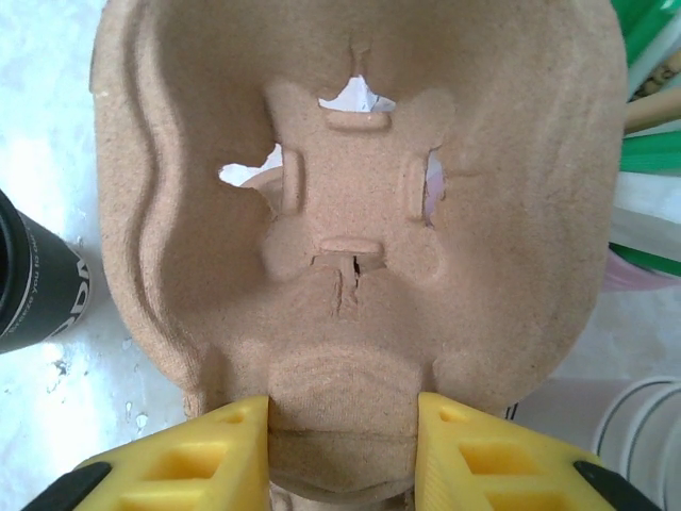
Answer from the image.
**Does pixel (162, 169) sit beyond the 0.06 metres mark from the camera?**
Yep.

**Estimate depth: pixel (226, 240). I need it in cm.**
Pixel (226, 240) sits about 10 centimetres away.

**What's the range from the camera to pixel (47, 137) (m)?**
It's roughly 0.27 metres from the lens.

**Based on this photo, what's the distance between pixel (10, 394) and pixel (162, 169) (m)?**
That's roughly 0.24 metres.

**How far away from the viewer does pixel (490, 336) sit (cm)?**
Around 9 centimetres.

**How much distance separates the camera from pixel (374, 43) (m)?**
The camera is 0.10 metres from pixel (374, 43).

